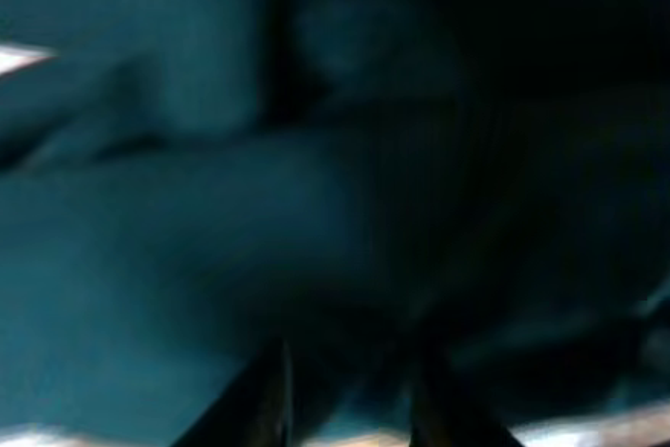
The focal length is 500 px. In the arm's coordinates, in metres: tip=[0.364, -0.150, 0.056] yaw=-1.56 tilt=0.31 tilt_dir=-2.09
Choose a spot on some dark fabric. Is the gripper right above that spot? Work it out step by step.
Dark fabric: at (457, 128)
Where the gripper would land: (318, 258)
Error right in the image: about 0.036 m
Error up in the image: about 0.026 m
Image right, in the arm's axes = (cos(yaw), sin(yaw)) = (cos(-1.56), sin(-1.56)) = (0.011, -1.000)
Image up, in the arm's axes = (-sin(yaw), cos(yaw)) = (1.000, 0.011)
Move = error right * image right + error up * image up = 0.036 * (0.011, -1.000) + 0.026 * (1.000, 0.011) = (0.026, -0.036) m
Goal = tip + move = (0.364, -0.150) + (0.026, -0.036) = (0.390, -0.186) m
Length of the move = sqrt(0.026^2 + (-0.036)^2) = 0.044 m
Lined up (within 0.02 m)? 0.044 >= 0.02, so no
